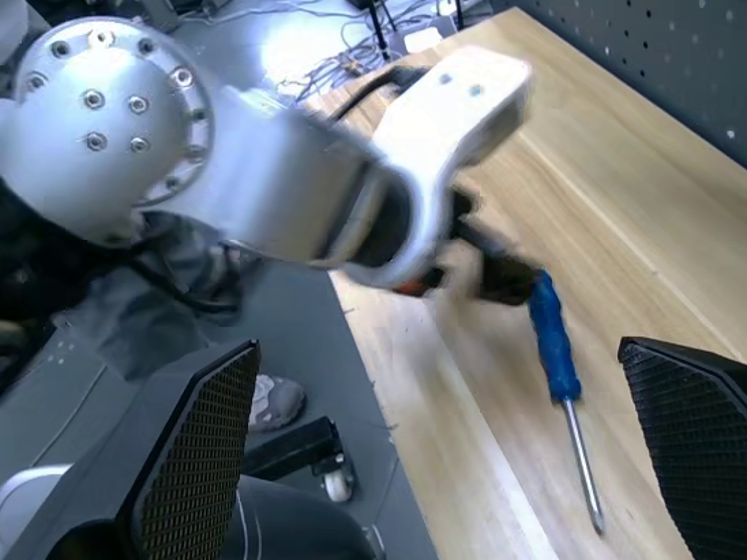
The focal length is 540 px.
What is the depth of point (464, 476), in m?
0.276
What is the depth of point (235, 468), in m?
0.087
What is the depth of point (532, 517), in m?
0.256
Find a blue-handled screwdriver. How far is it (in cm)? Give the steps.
Pixel: (545, 308)
Endpoints: (537, 275), (599, 533)
Size in pixels = √((599 − 537)² + (533 − 275)²) = 265 px
Actual size ≈ 14.0 cm
Distance = focal length × actual size ÷ size in pixels = 540 × 14.0 ÷ 265 = 28.5 cm
